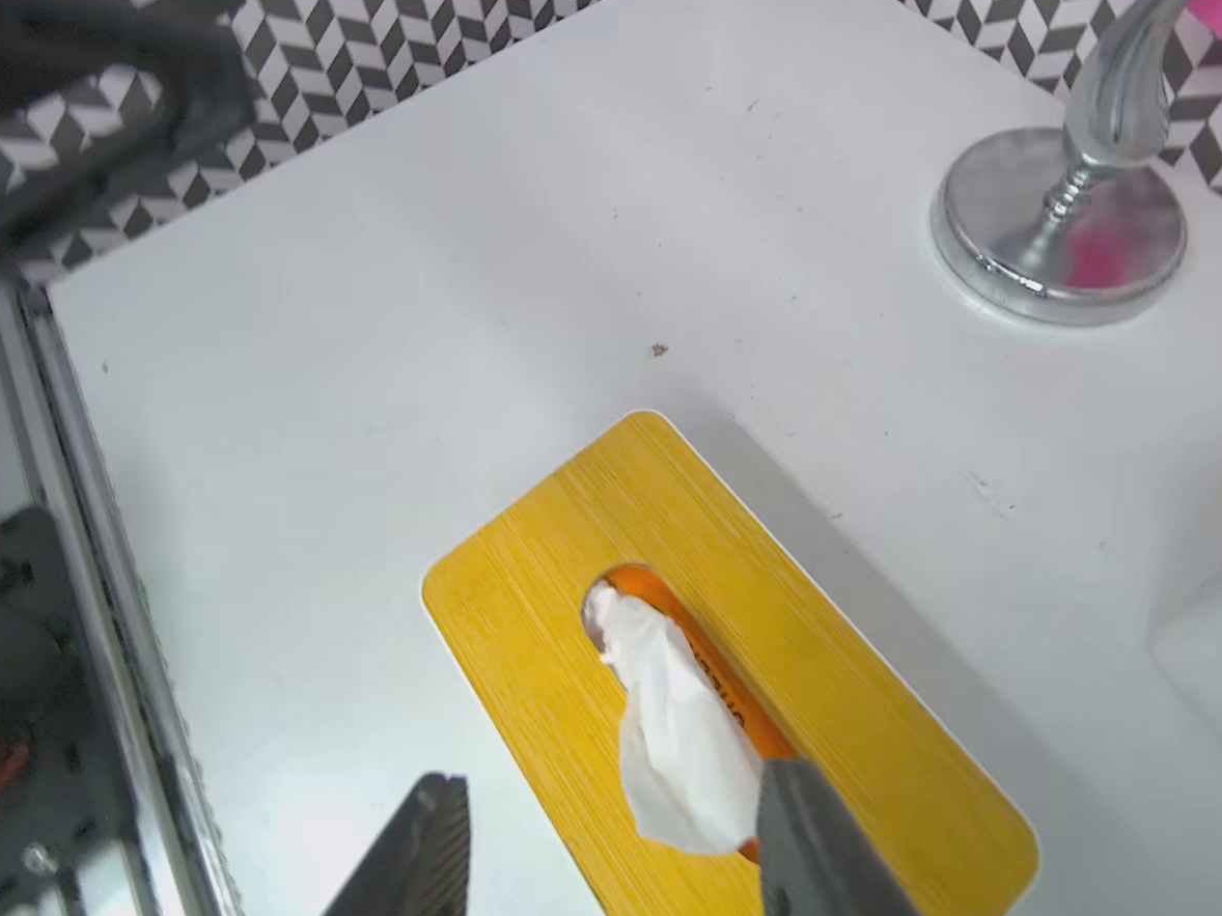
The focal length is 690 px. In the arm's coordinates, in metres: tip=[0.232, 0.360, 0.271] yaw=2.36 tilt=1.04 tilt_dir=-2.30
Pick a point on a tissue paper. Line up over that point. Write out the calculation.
Tissue paper: at (688, 749)
Where the gripper would land: (609, 834)
Error right in the image ≈ 0.027 m
Error up in the image ≈ 0.021 m
Image right, in the arm's axes = (cos(yaw), sin(yaw)) = (cos(2.36), sin(2.36)) = (-0.710, 0.704)
Image up, in the arm's axes = (-sin(yaw), cos(yaw)) = (-0.704, -0.710)
Move = error right · image right + error up · image up = 0.027 · (-0.710, 0.704) + 0.021 · (-0.704, -0.710) = (-0.034, 0.004) m
New position = tip + move = (0.232, 0.360) + (-0.034, 0.004) = (0.198, 0.364) m
Length of the move = √((-0.034)² + 0.004²) = 0.034 m
Lined up before the move (within 0.02 m)? 0.034 ≥ 0.02, so no
